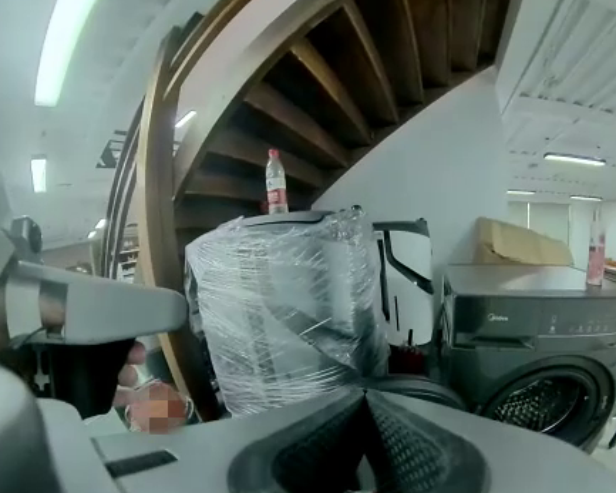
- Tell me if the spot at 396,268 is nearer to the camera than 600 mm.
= No.
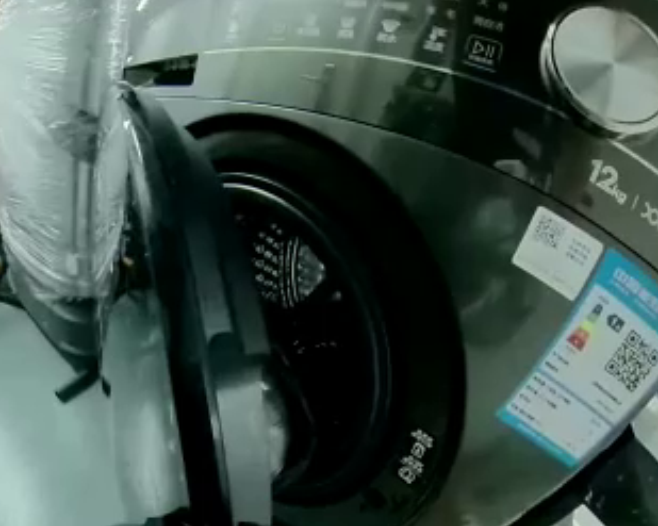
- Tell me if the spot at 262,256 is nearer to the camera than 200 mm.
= No.
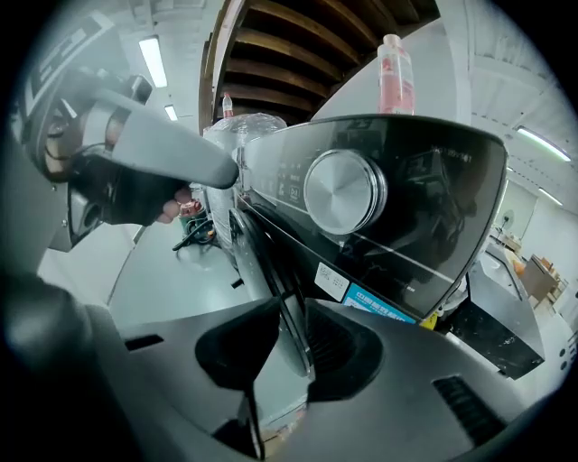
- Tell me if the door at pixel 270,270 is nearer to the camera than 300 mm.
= Yes.
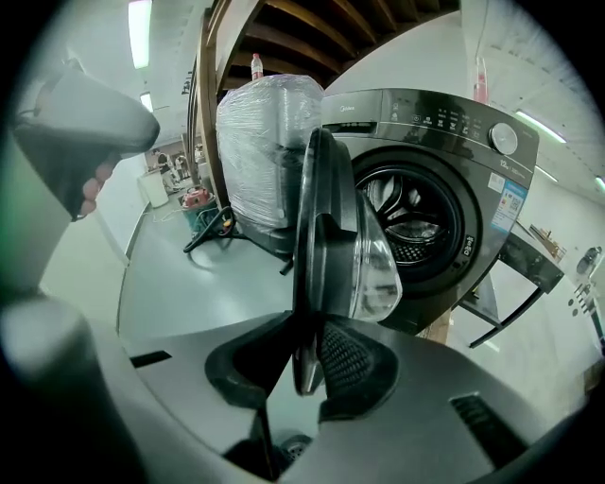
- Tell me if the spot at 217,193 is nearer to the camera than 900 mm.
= No.
